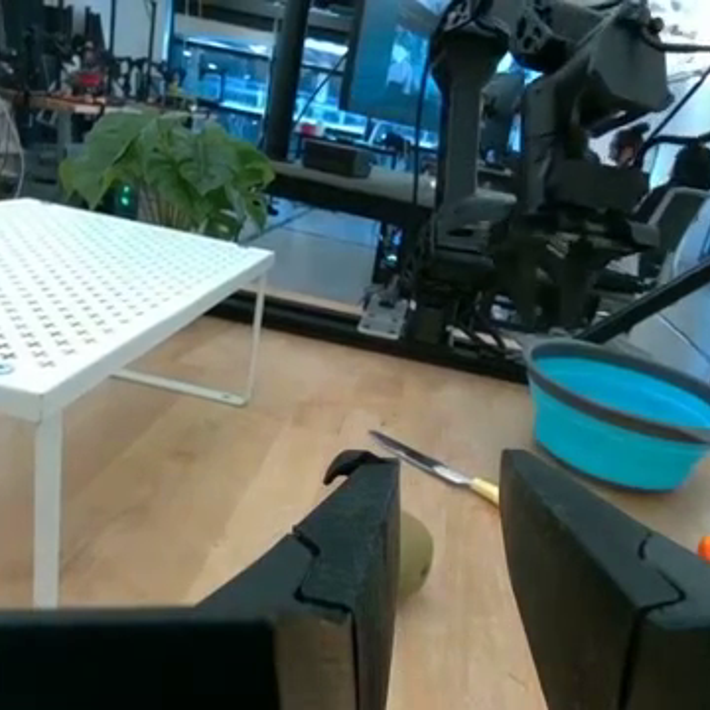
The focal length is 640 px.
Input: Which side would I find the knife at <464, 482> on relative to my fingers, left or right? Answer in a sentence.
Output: Relative to the end effector, the knife at <464, 482> falls on the right.
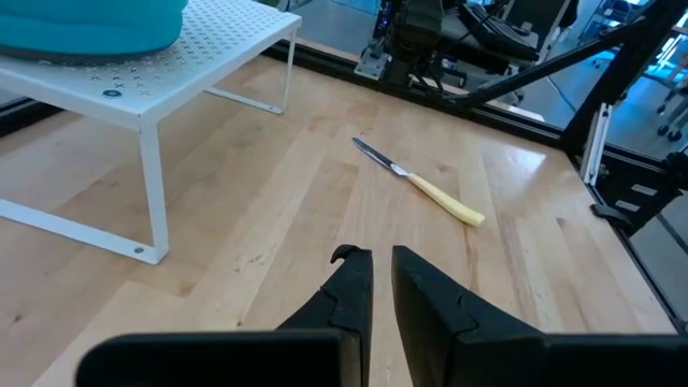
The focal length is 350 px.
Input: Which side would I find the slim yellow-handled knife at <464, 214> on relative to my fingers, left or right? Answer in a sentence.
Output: Relative to the end effector, the slim yellow-handled knife at <464, 214> falls on the right.
